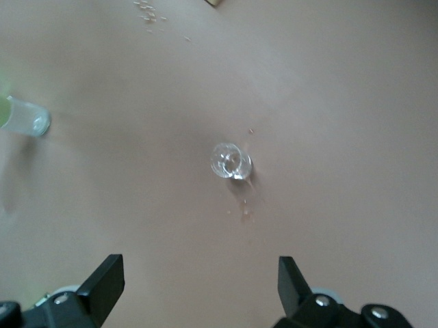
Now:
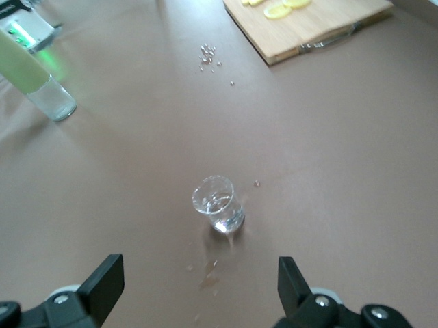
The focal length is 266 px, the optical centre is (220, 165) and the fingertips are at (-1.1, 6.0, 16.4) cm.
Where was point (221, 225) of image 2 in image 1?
[238, 175]
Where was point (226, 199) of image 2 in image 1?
[234, 153]
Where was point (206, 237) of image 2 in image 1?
[230, 186]
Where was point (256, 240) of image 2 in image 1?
[268, 176]
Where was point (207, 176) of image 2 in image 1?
[214, 145]
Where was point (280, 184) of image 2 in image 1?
[269, 125]
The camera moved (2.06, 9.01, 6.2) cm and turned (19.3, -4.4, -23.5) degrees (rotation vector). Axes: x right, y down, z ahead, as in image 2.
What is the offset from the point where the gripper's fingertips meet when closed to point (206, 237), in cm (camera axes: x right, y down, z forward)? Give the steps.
Match in image 1: (230, 186)
Lens distortion: small
Without the rotation = (230, 186) rotated by (-19.3, 4.4, 23.5) degrees = (222, 287)
Disparity in y = 287 - 237 = 50 px
Pixels from centre = 287 - 165 = 122 px
Depth = (focal length · move down - pixels from centre · move ahead) / disparity = (266 · 9.01 - 122 · 6.2) / 50 = (2396.66 - 756.4) / 50 = 1640.26 / 50 = 32.8 cm
Right of the camera = (x - centre x) · depth / focal length = (206 - 220) · 32.8 / 266 = -1.7 cm
Down from the camera = (y - centre y) · depth / focal length = (237 - 165) · 32.8 / 266 = 8.9 cm
From the fingertips = (right, down, depth) - fingertips = (-1.7, 8.9, 32.8) - (-1.1, 6.0, 16.4) = (-0.6, 2.9, 16.4) cm
Is that point where the fingertips would close? no
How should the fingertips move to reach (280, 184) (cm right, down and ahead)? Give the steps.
Match in image 1: (269, 125)
Lens distortion: small
Without the rotation = (269, 125) rotated by (-19.3, 4.4, 23.5) degrees = (285, 241)
Disparity in y = 241 - 184 = 57 px
Pixels from centre = 241 - 165 = 76 px
Depth = (focal length · move down - pixels from centre · move ahead) / disparity = (266 · 9.01 - 76 · 6.2) / 57 = (2396.66 - 471.2) / 57 = 1925.46 / 57 = 33.8 cm
Right of the camera = (x - centre x) · depth / focal length = (280 - 220) · 33.8 / 266 = 7.6 cm
Down from the camera = (y - centre y) · depth / focal length = (184 - 165) · 33.8 / 266 = 2.4 cm
From the fingertips = (right, down, depth) - fingertips = (7.6, 2.4, 33.8) - (-1.1, 6.0, 16.4) = (8.7, -3.6, 17.4) cm
Is that point where the fingertips would close? no
